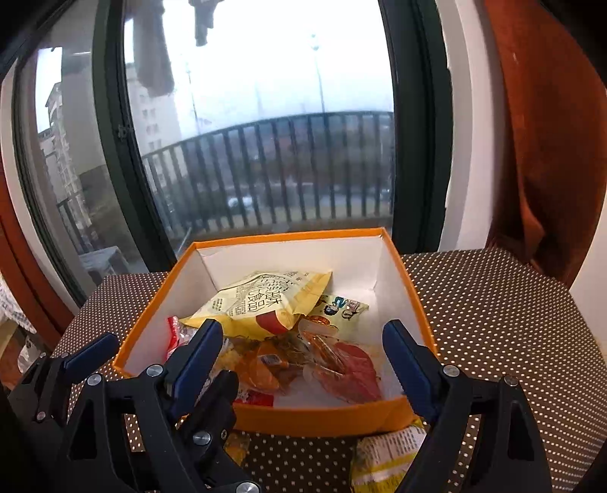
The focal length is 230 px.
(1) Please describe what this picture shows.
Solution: The picture shows dark gripper fingers in front of an orange-rimmed white box of packaged items on a patterned brown cloth, with a window and a balcony railing behind it.
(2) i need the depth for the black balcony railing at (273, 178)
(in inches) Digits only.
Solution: 22.7
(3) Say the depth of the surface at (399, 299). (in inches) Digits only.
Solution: 9.7
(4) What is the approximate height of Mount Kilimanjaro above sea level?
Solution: Mount Kilimanjaro rises approximately 5,895 metres above sea level.
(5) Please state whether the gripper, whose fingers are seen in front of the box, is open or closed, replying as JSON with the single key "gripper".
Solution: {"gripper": "open"}
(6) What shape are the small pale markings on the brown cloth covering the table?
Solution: The small pale markings are round.
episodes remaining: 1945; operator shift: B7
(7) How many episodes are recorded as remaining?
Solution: There are 1945 episodes remaining.
